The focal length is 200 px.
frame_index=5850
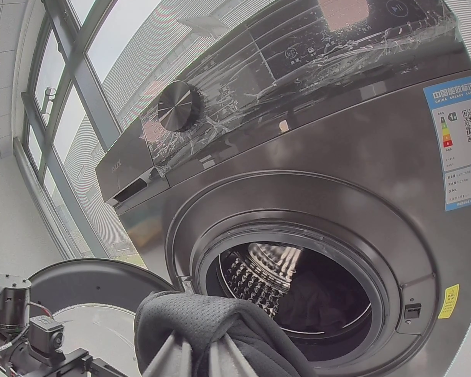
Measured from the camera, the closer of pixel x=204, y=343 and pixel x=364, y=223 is pixel x=204, y=343.
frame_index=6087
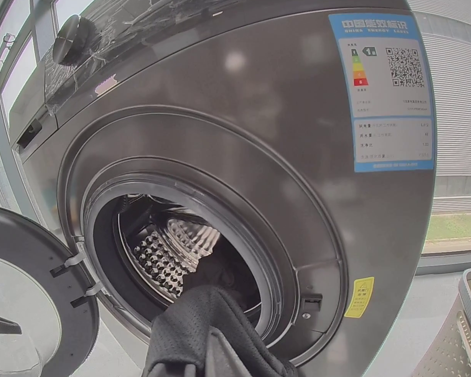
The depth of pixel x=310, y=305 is one hundred ninety-two millimetres.
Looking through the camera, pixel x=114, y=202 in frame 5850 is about three hundred sixty-nine millimetres away.
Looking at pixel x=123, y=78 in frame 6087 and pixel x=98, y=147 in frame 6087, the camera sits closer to pixel x=123, y=78 in frame 6087.
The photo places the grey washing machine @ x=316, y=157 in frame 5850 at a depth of one hundred ninety-three millimetres.
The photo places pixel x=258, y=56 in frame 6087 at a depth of one hundred thirty-two millimetres.
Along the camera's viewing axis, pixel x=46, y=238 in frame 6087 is two hundred forty-two millimetres out.
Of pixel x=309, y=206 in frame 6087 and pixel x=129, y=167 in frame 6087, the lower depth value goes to pixel x=309, y=206 in frame 6087.
